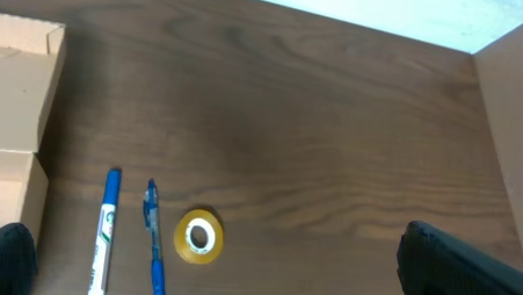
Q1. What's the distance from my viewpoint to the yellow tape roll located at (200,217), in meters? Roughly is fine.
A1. The yellow tape roll located at (200,217) sits about 0.43 meters away.

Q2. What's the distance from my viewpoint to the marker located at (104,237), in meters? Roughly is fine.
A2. The marker located at (104,237) sits about 0.40 meters away.

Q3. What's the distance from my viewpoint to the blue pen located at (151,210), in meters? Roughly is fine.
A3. The blue pen located at (151,210) sits about 0.43 meters away.

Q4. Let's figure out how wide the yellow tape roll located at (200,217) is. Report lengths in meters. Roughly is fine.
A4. About 0.05 meters across.

